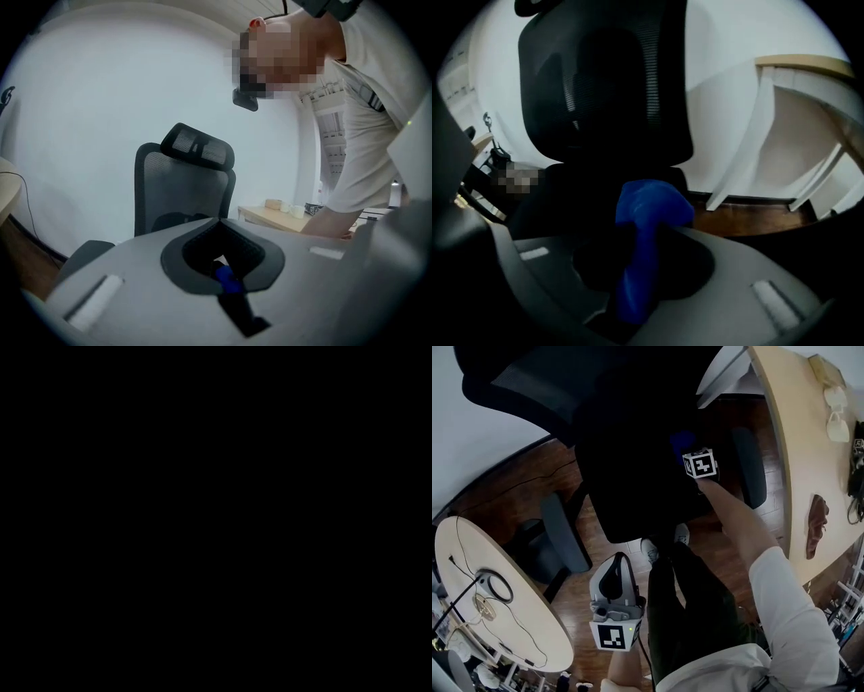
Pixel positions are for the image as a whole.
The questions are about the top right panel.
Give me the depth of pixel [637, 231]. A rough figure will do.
Depth: 4 in.
